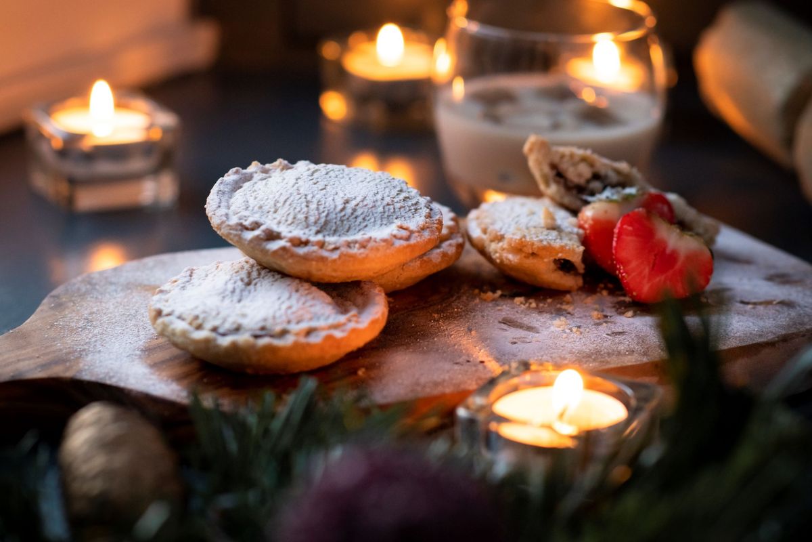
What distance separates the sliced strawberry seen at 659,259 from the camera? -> 44.0 cm
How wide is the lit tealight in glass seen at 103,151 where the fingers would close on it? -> 5.6 cm
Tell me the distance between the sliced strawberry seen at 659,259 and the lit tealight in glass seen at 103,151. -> 22.6 cm
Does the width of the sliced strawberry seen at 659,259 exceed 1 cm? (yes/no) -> yes
